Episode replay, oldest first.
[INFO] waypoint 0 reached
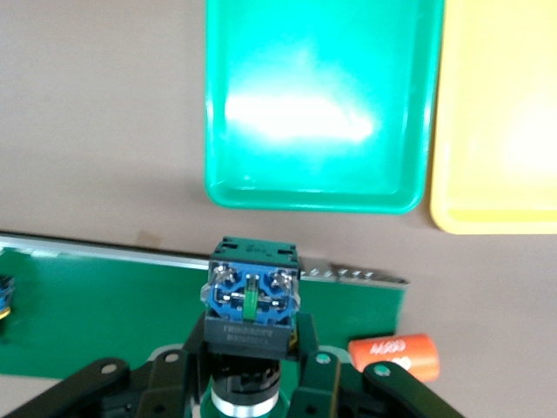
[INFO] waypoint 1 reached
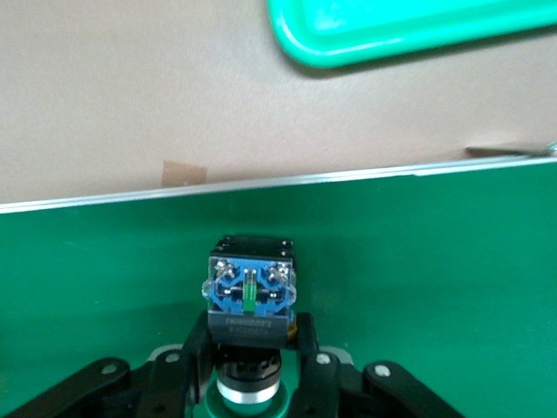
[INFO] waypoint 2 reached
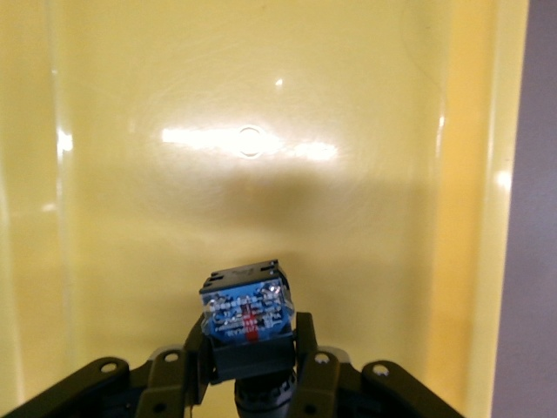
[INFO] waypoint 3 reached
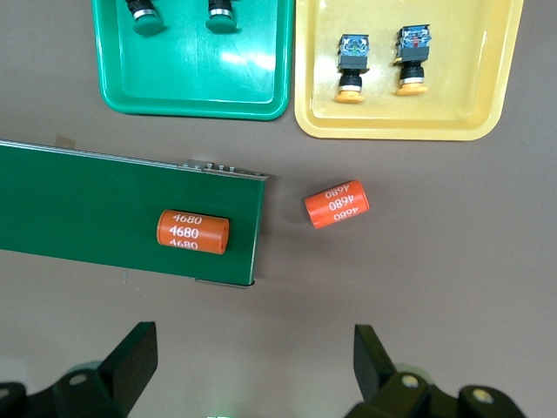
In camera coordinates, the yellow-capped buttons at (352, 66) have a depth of 41.6 cm.
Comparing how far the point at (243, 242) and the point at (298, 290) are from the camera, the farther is the point at (298, 290).
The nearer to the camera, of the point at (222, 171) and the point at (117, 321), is the point at (222, 171).
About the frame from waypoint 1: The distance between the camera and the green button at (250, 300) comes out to 13.4 cm.
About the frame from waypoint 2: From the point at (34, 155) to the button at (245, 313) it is 13.9 cm.
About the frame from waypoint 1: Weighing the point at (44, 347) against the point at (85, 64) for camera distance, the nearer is the point at (44, 347).
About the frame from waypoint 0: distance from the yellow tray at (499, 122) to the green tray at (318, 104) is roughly 21.9 cm
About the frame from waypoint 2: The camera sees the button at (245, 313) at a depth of 13.6 cm.
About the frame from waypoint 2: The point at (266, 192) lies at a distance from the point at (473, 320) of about 13.2 cm.
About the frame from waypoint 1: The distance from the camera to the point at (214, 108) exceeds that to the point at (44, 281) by 5.1 cm.
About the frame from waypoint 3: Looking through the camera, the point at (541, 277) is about 51.4 cm away.
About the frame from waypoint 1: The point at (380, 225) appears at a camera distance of 15.8 cm.
